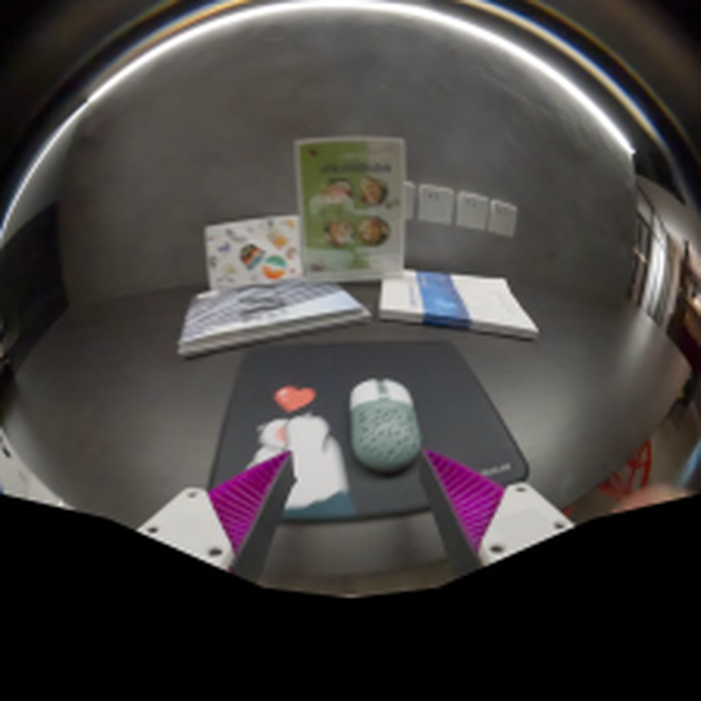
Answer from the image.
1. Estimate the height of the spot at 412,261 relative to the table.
4.4 cm
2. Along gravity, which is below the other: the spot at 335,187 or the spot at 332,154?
The spot at 335,187
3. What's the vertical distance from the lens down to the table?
20.4 cm
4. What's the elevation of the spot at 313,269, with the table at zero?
3.9 cm
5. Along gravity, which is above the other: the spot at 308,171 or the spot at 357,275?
The spot at 308,171
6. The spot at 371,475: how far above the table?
0.0 cm
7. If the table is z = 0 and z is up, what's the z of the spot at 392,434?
3.1 cm
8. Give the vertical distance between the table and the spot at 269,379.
0.0 cm
